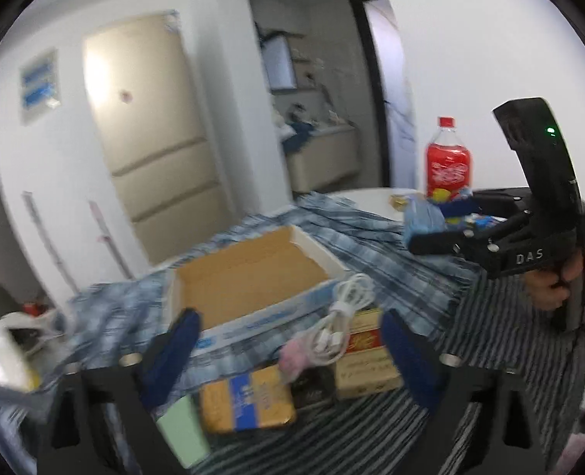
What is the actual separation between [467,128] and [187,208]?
1.226 metres

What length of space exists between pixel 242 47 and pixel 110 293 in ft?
4.796

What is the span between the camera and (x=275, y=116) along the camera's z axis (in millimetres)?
1411

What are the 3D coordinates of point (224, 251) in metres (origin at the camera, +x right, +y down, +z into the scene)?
(-0.117, 0.024, 0.399)

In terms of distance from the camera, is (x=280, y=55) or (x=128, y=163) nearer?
(x=128, y=163)

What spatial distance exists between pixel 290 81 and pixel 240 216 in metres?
1.329

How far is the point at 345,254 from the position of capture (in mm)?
398

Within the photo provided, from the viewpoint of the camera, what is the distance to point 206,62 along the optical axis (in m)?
1.228

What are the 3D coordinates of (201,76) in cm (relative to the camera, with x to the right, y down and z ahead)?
(-66.6, -119.1, 135.2)

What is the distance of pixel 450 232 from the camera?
0.131 meters

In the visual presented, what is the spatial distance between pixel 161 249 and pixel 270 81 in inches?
72.23

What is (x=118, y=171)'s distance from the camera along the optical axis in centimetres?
85.9

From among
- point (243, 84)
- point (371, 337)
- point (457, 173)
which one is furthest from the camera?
point (243, 84)

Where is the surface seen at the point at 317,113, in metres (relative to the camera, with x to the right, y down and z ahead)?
(0.250, -1.220, 2.095)

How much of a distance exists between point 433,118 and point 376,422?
0.681 m

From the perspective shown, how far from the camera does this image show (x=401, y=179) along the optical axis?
77.96 inches

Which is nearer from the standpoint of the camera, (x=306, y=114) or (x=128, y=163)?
(x=128, y=163)

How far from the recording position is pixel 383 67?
152.1 cm

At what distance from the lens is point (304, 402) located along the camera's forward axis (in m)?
0.173

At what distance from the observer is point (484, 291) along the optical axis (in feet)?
0.619

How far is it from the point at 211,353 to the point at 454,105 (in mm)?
736

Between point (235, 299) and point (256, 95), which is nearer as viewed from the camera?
point (235, 299)

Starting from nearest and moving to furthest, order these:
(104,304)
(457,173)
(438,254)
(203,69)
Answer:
(438,254) → (457,173) → (104,304) → (203,69)
